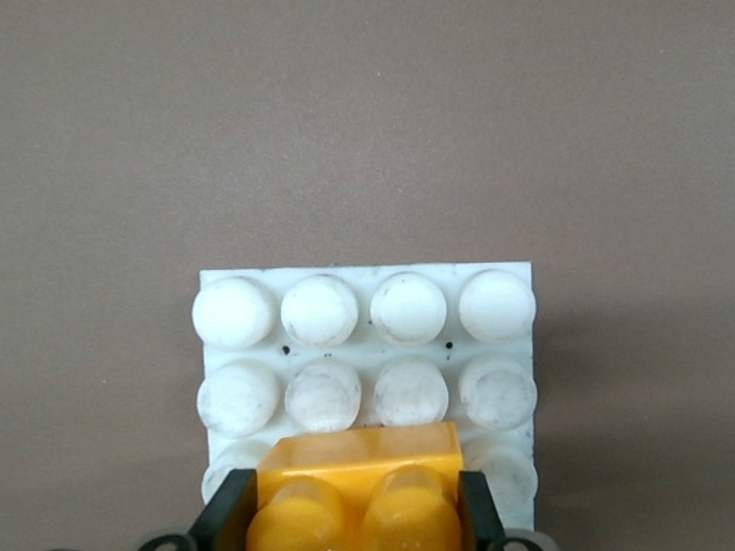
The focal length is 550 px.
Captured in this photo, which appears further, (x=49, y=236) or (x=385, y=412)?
(x=49, y=236)

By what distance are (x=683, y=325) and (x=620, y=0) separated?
0.13 metres

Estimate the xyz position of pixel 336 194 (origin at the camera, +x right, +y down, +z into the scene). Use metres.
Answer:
(-0.012, -0.031, 0.211)

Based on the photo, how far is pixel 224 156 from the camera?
213 millimetres

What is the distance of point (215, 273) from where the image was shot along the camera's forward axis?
212 mm

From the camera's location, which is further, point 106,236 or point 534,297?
point 106,236

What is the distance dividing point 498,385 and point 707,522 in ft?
0.36

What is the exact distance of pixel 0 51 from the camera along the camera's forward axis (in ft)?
0.71

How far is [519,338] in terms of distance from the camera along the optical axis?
0.19m

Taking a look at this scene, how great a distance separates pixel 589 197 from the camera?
206 mm

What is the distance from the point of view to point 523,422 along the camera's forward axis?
192 mm

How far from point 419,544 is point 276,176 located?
0.14 m

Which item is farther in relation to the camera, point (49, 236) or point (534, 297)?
point (49, 236)

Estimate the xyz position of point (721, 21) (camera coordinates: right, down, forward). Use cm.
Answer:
(13.4, -9.6, 20.1)

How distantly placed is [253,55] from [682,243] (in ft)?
0.59

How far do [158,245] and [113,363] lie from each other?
0.05 metres

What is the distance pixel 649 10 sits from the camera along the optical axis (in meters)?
0.20

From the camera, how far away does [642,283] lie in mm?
205

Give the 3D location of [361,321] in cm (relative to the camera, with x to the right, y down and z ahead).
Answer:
(-0.2, 1.7, 20.4)

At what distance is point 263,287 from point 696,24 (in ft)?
0.62

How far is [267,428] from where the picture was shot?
205 millimetres
